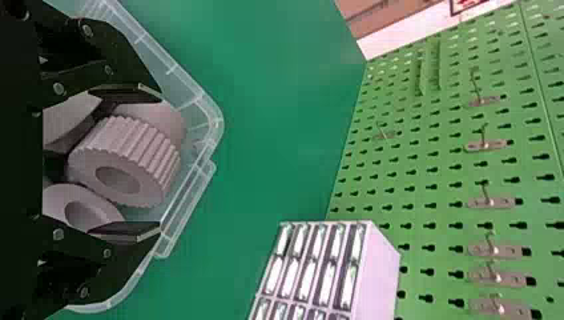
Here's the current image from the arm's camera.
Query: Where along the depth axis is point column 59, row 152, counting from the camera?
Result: 33.8cm
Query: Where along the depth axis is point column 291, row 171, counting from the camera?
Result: 72.6cm
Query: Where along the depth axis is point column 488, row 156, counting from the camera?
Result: 62.6cm
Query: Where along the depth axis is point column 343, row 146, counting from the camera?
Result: 94.3cm
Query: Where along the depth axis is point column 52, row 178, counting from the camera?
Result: 35.5cm
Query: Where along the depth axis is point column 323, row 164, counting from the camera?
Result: 83.8cm
